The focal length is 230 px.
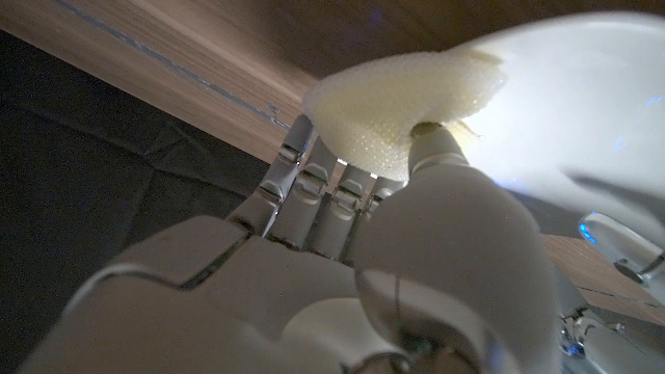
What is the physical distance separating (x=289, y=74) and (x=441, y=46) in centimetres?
7.6

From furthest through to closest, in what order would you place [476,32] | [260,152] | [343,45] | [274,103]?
[260,152]
[274,103]
[343,45]
[476,32]

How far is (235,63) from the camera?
132 mm

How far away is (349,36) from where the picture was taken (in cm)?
9.0

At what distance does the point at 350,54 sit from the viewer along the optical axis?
9.7cm

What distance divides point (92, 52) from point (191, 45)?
137 mm

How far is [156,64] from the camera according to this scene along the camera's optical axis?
170mm

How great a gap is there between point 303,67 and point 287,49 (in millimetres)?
10

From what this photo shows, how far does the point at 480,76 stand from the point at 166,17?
0.15 meters

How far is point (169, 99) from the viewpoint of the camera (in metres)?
0.22

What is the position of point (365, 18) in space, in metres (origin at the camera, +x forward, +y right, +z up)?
(0.081, 0.010, 0.057)

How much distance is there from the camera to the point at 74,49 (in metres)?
0.20

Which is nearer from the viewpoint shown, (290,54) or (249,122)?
(290,54)

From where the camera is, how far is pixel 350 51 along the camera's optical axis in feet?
0.31

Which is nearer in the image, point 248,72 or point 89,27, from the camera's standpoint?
point 248,72

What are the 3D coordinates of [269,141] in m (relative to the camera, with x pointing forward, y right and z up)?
(0.218, -0.064, 0.047)

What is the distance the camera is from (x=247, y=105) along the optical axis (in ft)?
0.56
